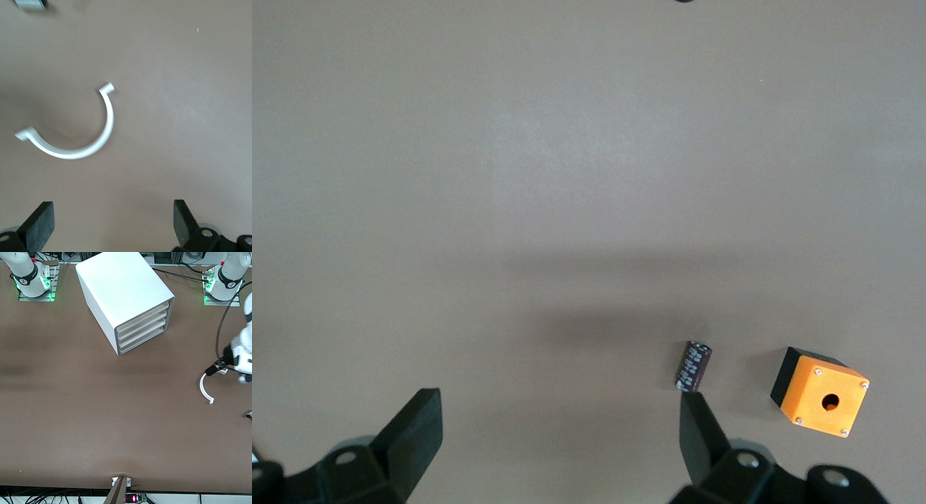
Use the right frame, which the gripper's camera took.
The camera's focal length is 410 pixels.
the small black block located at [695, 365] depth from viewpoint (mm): 515
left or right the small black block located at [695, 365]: right
